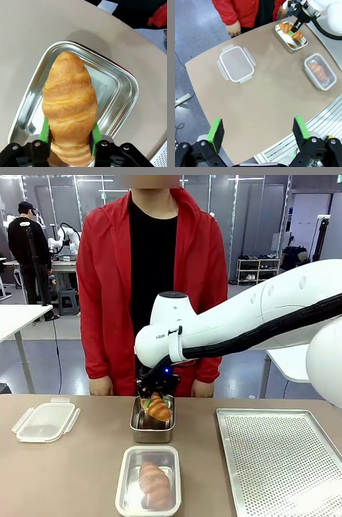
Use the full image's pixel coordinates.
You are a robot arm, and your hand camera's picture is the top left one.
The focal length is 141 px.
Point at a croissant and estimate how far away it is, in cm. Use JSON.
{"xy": [69, 105], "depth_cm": 11.7}
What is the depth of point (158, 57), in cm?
20.2
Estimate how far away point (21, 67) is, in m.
0.220
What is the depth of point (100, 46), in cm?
20.6
